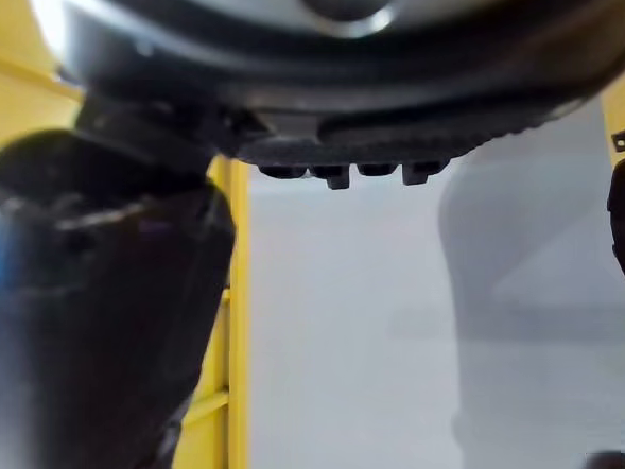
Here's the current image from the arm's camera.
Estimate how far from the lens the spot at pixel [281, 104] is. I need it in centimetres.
About 4.8cm from the camera.
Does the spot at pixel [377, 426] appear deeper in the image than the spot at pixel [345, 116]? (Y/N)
Y
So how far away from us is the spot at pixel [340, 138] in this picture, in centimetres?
Looks like 5.4cm.
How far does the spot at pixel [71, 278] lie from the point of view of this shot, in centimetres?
4.3cm or so.
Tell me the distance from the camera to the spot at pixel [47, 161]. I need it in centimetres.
Roughly 4.2cm.
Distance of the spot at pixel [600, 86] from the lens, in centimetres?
Looks like 5.3cm.
